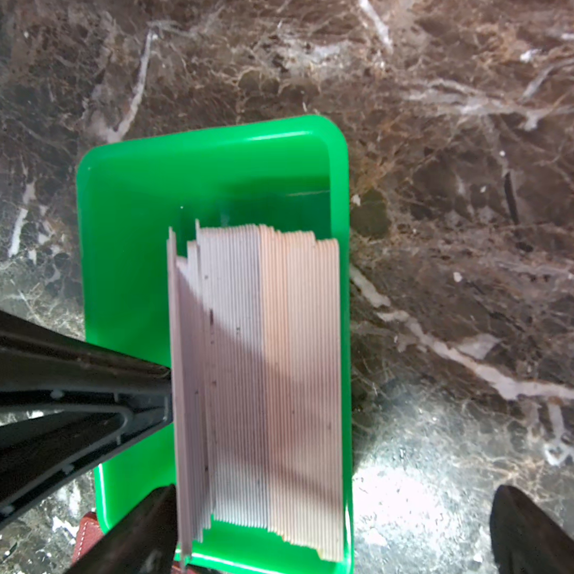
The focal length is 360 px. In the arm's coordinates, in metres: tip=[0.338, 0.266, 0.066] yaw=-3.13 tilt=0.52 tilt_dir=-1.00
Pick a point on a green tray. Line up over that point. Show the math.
Green tray: at (284, 154)
Spot straight below the gripper: (335, 495)
Gap right in the picture ~ -0.018 m
Gap up in the picture ~ 0.092 m
Picture right, in the arm's axes = (cos(yaw), sin(yaw)) = (cos(-3.13), sin(-3.13)) = (-1.000, -0.012)
Picture up, in the arm's axes = (-sin(yaw), cos(yaw)) = (0.012, -1.000)
Move = gap right * picture right + gap up * picture up = -0.018 * (-1.000, -0.012) + 0.092 * (0.012, -1.000) = (0.019, -0.092) m
Target = tip + move = (0.338, 0.266) + (0.019, -0.092) = (0.357, 0.174) m
Distance to move = sqrt(0.019**2 + (-0.092)**2) = 0.094 m
Already lined up (within 0.02 m)? 0.094 >= 0.02, so no
